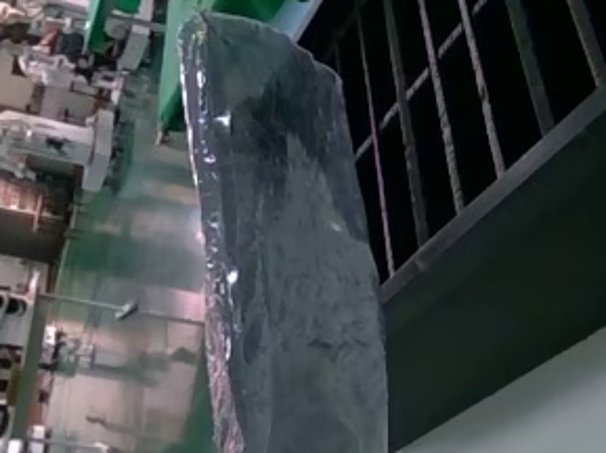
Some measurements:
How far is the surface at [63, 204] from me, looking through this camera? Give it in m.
About 8.626 metres from the camera.

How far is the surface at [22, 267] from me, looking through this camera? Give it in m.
About 9.236 metres from the camera.

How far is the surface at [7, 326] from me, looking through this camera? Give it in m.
About 4.728 metres from the camera.

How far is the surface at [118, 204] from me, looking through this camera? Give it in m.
About 6.961 metres from the camera.

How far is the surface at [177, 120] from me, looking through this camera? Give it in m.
About 2.038 metres from the camera.

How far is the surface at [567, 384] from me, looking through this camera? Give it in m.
About 0.575 metres from the camera.

